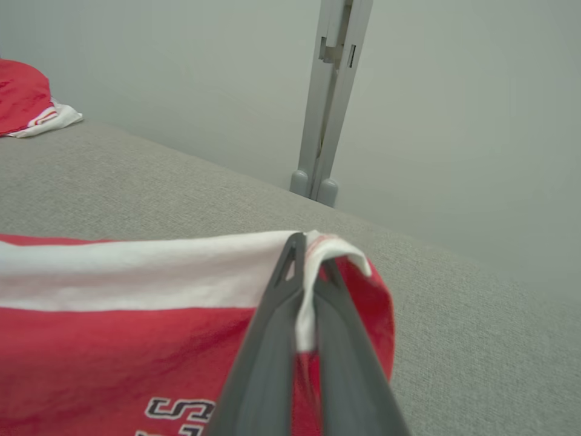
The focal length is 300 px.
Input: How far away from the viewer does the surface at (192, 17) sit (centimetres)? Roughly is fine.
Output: ~57 centimetres
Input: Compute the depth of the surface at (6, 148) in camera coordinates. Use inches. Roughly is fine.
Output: ~14 inches
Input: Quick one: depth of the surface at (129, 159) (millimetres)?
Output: ~384 millimetres
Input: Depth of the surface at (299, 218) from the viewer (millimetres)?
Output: ~336 millimetres
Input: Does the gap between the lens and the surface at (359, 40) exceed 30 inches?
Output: no
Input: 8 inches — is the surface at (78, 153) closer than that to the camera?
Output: no
